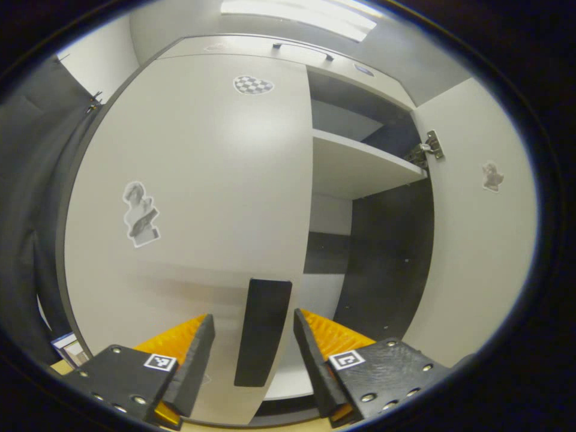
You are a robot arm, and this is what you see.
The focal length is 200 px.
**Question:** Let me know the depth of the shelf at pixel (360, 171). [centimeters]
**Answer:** 34.0

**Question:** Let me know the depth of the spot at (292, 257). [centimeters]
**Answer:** 17.0

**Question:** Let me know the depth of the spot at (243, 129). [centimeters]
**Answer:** 17.4

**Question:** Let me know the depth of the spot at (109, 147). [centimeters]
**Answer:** 12.7

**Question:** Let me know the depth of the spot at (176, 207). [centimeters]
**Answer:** 14.6

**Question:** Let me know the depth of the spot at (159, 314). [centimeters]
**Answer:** 12.7

